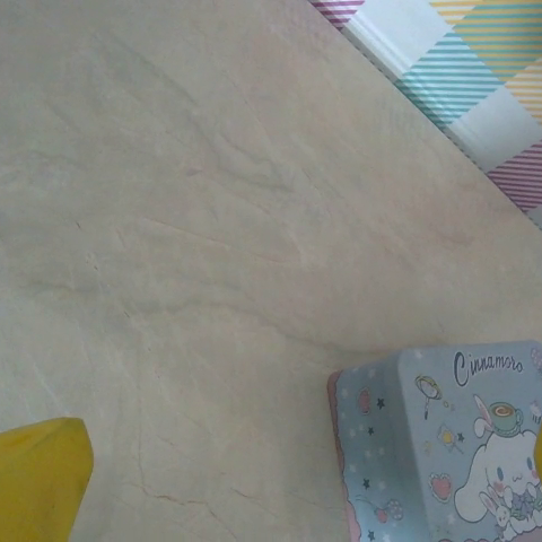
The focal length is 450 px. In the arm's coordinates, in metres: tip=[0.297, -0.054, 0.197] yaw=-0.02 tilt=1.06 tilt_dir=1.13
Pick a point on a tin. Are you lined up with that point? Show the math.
Tin: pixel (449, 440)
Where the gripper would land, going straight down: (102, 471)
Offset right in the image ≈ 0.173 m
Offset up in the image ≈ 0.017 m
Image right, in the arm's axes = (cos(yaw), sin(yaw)) = (cos(-0.02), sin(-0.02)) = (1.000, -0.020)
Image up, in the arm's axes = (-sin(yaw), cos(yaw)) = (0.020, 1.000)
Move = offset right · image right + offset up · image up = 0.173 · (1.000, -0.020) + 0.017 · (0.020, 1.000) = (0.173, 0.014) m
New position = tip + move = (0.297, -0.054) + (0.173, 0.014) = (0.470, -0.040) m
Distance to move = √(0.173² + 0.014²) = 0.174 m
Lined up (within 0.02 m)? 0.174 ≥ 0.02, so no
